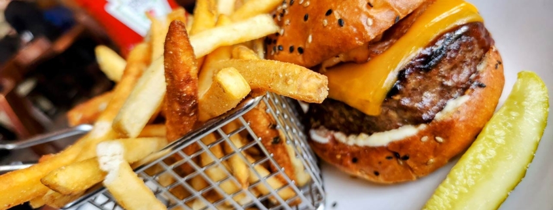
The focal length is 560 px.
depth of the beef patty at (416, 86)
29.0 centimetres.
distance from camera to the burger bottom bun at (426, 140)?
29.7 centimetres.
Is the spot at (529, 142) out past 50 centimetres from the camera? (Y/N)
N.
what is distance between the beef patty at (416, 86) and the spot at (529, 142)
6.1 centimetres.
